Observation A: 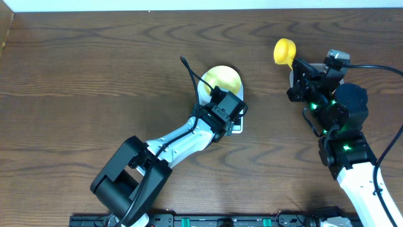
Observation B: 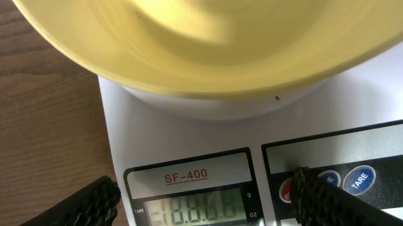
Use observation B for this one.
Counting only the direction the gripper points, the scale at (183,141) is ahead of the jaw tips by 1.5 cm.
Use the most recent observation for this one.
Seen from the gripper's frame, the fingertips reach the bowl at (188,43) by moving 0.6 cm left, 6.1 cm up and 2.0 cm forward.
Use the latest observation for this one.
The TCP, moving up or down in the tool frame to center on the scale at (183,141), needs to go 1.5 cm up.
